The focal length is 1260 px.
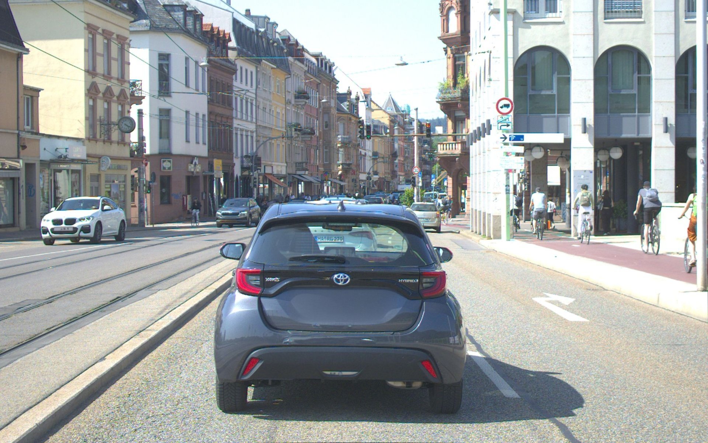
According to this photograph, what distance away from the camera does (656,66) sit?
148 feet

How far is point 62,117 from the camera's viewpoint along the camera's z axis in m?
66.8

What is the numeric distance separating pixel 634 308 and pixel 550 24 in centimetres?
2799

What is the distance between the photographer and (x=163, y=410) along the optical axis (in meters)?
9.14

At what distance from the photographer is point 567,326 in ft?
50.8

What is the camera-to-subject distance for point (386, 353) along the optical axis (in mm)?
8251

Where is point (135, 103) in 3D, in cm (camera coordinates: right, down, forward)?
(-1254, -655, 7348)

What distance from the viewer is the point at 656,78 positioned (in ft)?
148

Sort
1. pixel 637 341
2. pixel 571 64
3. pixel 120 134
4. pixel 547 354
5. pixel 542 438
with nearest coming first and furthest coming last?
1. pixel 542 438
2. pixel 547 354
3. pixel 637 341
4. pixel 571 64
5. pixel 120 134

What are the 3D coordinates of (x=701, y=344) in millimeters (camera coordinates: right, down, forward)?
(3759, 1365, 13568)

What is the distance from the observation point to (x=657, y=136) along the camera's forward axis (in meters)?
44.8

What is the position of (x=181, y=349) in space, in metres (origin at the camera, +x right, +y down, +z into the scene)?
(-1.68, 1.30, 12.44)

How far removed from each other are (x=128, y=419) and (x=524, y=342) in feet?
20.3

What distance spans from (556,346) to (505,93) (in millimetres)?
32243

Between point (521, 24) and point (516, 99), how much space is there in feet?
15.2

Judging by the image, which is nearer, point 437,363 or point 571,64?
point 437,363

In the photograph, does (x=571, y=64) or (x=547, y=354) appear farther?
(x=571, y=64)

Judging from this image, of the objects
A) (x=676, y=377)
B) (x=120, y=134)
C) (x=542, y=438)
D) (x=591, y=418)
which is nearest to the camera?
(x=542, y=438)

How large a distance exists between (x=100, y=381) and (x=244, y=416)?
5.45 feet

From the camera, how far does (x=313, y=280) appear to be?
8.39 meters

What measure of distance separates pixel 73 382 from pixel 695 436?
4597 millimetres

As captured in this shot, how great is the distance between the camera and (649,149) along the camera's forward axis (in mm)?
50763

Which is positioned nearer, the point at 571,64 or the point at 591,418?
the point at 591,418
